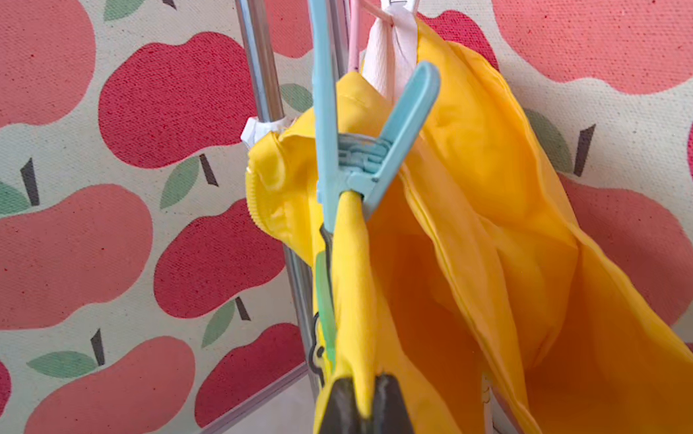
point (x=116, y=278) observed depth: 51.4 centimetres.
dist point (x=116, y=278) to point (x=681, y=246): 54.0 centimetres.
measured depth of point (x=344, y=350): 9.9 centimetres.
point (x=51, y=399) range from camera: 53.0 centimetres.
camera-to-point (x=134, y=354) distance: 56.0 centimetres.
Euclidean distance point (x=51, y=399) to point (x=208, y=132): 32.3 centimetres.
